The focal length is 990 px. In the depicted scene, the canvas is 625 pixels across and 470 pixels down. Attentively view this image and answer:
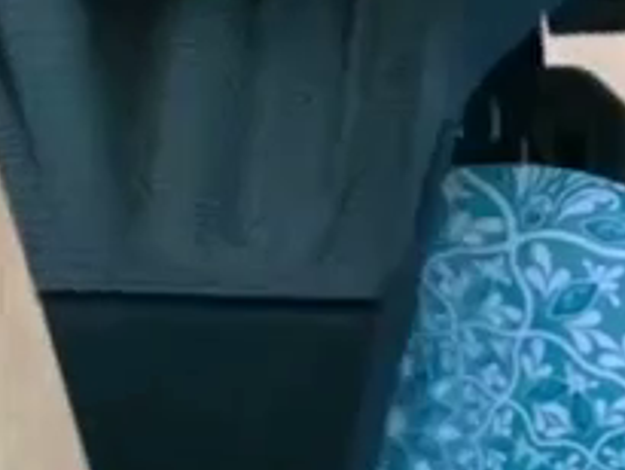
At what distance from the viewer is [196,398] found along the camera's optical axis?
7.4 centimetres

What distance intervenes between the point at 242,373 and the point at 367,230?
0.046 ft

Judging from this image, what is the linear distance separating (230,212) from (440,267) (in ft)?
0.068

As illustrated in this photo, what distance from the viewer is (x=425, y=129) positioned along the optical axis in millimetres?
72

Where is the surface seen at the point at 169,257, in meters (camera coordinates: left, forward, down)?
(0.010, 0.072, 0.002)

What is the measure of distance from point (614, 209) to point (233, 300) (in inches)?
1.35

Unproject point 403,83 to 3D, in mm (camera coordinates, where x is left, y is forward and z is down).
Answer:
(-7, 72, -11)

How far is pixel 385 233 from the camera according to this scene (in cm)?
7.2

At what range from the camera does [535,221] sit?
3.30 inches

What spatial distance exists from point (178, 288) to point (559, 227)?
33 millimetres

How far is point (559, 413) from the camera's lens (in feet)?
0.264

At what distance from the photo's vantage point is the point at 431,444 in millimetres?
82

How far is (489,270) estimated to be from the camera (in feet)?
0.273

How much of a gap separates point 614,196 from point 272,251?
32 millimetres

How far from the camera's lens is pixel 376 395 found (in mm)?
75

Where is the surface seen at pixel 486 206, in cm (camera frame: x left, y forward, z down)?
(-1.5, 8.5, -0.2)

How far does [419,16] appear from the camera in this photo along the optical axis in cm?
7.2
